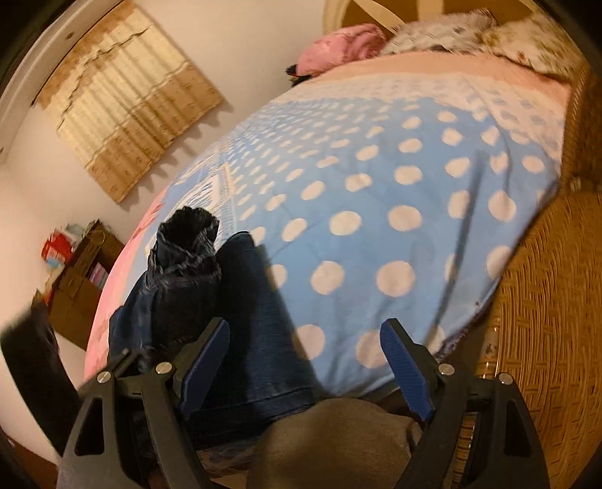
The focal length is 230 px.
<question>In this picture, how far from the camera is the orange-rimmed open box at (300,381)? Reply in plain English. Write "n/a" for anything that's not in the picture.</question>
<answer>n/a</answer>
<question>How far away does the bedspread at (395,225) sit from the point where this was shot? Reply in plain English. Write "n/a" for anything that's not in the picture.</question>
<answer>The distance from the camera to the bedspread at (395,225) is 0.189 m.</answer>
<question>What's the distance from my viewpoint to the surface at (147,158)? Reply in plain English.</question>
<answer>In camera coordinates, the surface at (147,158) has a depth of 1.743 m.</answer>
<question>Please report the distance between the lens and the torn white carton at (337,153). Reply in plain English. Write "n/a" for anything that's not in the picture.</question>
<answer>n/a</answer>
